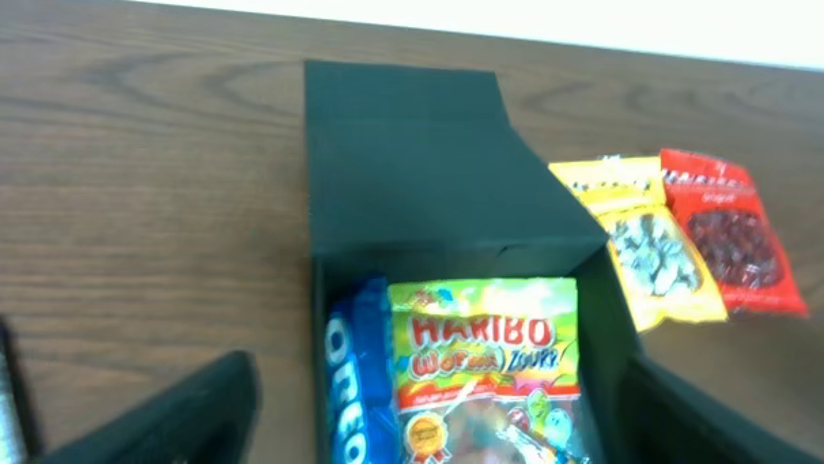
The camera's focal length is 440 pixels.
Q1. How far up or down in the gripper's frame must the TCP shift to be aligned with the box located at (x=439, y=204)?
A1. down: 5.4 centimetres

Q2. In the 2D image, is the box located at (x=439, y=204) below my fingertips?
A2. no

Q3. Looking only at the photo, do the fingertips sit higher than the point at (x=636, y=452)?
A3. yes

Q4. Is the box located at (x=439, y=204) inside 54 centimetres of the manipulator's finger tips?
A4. yes

